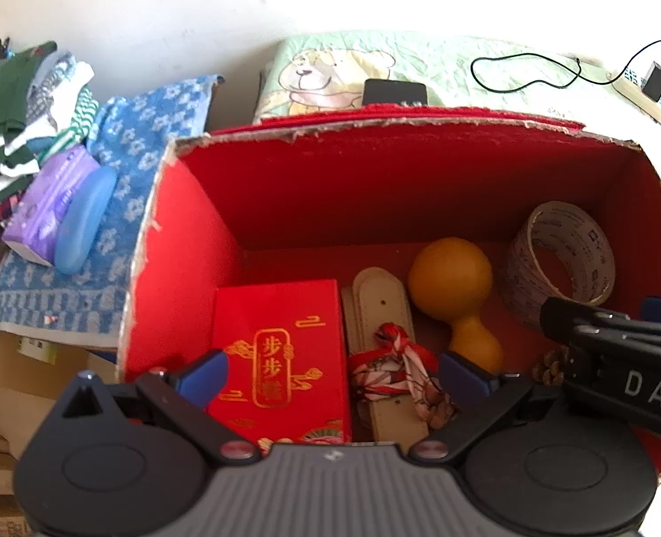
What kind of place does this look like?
A cluttered room indoors
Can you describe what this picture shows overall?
A black gripper is held over an open box with a red interior that holds several small items, including a smaller red box with gold writing and a roll of tape. Behind it are a pale green cloth with a cartoon animal on it and, to the left, a blue patterned cloth with folded clothes and a purple pack on top.
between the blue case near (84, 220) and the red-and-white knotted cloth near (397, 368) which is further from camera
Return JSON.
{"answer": "blue case"}
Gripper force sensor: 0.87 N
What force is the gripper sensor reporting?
The gripper sensor is reporting 0.87 N.
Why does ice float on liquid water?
Ice floats because it is less dense than liquid water.
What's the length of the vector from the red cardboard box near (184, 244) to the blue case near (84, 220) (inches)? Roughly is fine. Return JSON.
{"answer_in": 10}
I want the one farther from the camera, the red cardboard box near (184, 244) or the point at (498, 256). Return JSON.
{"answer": "point at (498, 256)"}
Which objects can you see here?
I can see a large open box, a red box with gold writing, a pale strap-like item, a patterned knotted cloth, an orange gourd-shaped object, a roll of tape, a pine cone, folded clothes, a purple pack, a blue rounded object, a black cable and a black gripper.
